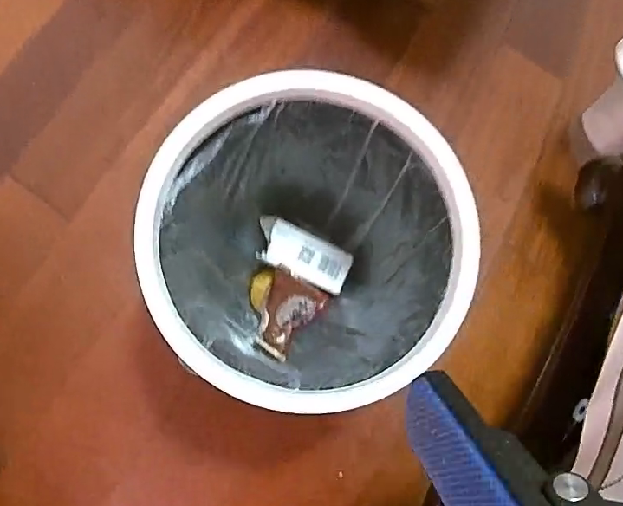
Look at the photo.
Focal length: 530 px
Taking depth into account, what's the distance between the round white trash bin at [181, 164] and the white labelled packet at [308, 256]?
a) 9.1 in
b) 4.8 in
c) 2.5 in
d) 1.3 in
Answer: a)
Taking depth into account, what's the distance between the spot at pixel [122, 208] and the brown snack wrapper at [282, 313]?
a) 6.2 in
b) 14.2 in
c) 9.4 in
d) 4.1 in
Answer: c)
Taking depth into account, what's the distance between the spot at pixel [38, 385] and the spot at pixel [492, 167]?
a) 13.9 in
b) 25.3 in
Answer: b)
Taking depth into account, what's the distance between the spot at pixel [30, 126] and the spot at pixel [597, 279]?
a) 50.5 in
b) 30.1 in
Answer: b)
Taking depth into account, what's the distance between the spot at pixel [216, 476] and the spot at pixel [325, 4]?
a) 44.1 in
b) 25.5 in
c) 76.2 in
Answer: b)
In terms of distance from the camera, does the spot at pixel [122, 208] exceed the round white trash bin at [181, 164]?
a) No
b) Yes
Answer: b)
